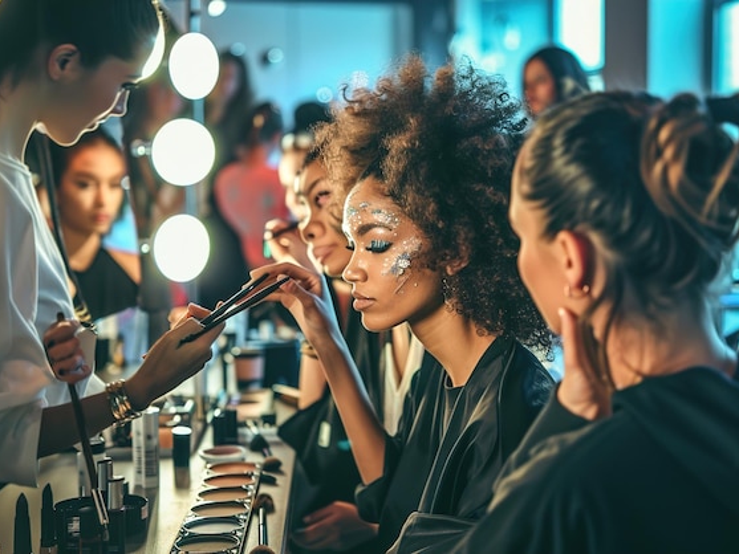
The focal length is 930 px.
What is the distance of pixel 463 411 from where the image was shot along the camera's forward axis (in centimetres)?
130

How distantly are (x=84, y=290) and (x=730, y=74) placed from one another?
217cm

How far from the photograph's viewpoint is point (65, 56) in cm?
144

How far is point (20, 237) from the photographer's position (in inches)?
55.3

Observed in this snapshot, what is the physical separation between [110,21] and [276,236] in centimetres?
93

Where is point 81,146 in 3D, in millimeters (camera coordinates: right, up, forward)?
(-845, 384, 2743)

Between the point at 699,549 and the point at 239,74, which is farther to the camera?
the point at 239,74

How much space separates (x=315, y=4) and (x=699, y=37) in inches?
127

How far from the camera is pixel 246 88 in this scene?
5.04 metres

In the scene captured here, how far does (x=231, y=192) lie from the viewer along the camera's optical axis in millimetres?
4477

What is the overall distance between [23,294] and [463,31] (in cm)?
454

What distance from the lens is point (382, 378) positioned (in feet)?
6.62

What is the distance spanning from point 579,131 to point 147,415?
1124mm

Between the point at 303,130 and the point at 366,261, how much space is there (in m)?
1.66

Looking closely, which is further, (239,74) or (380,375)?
(239,74)

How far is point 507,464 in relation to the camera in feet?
3.08

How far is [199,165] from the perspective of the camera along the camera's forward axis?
2.23m

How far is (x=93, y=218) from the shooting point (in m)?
2.87

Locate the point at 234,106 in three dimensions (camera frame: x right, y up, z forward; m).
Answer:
(-0.73, 0.92, 5.02)

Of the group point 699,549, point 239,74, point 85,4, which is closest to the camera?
point 699,549

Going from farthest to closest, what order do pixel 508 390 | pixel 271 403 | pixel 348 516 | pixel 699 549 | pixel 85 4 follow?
pixel 271 403
pixel 348 516
pixel 85 4
pixel 508 390
pixel 699 549

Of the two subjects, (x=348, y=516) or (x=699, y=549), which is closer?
(x=699, y=549)

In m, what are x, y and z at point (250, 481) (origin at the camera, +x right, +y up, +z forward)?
(-0.22, -0.37, 1.70)
